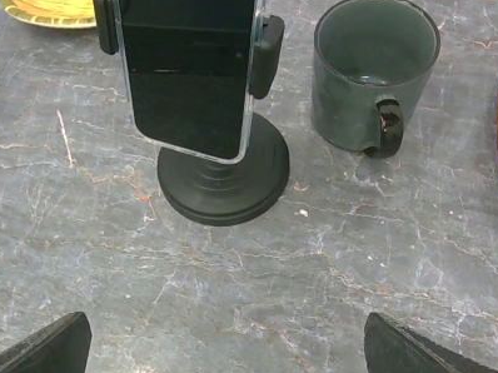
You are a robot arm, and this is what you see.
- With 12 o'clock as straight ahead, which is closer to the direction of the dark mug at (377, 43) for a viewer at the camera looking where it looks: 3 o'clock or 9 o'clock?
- 3 o'clock
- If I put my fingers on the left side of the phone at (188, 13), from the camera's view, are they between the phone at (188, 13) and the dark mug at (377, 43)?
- No
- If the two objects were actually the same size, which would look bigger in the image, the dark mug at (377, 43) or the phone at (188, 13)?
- The phone
